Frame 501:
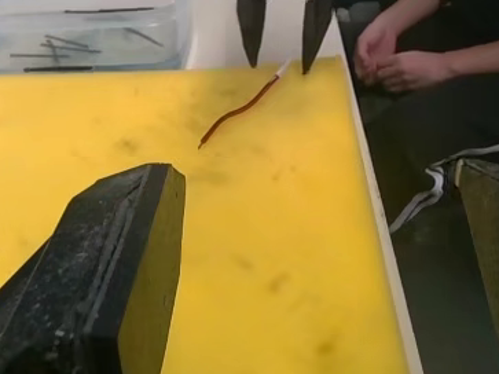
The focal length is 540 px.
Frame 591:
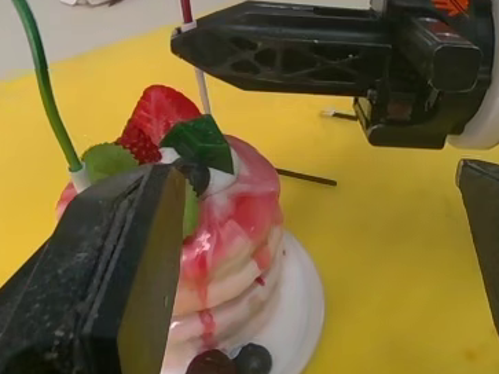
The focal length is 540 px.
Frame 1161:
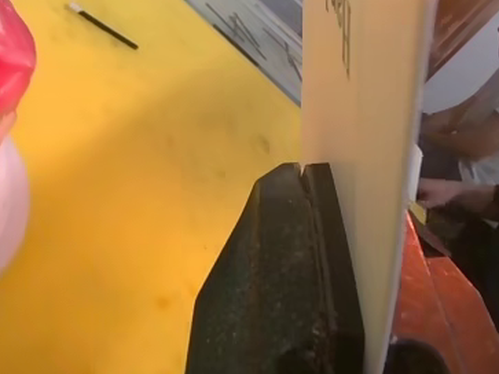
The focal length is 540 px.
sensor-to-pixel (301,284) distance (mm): 63
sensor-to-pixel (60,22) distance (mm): 303
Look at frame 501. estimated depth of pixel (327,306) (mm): 218
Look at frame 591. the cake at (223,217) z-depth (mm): 183
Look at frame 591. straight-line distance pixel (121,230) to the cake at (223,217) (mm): 112
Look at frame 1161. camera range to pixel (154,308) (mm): 207
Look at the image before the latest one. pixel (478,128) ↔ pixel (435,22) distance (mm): 41
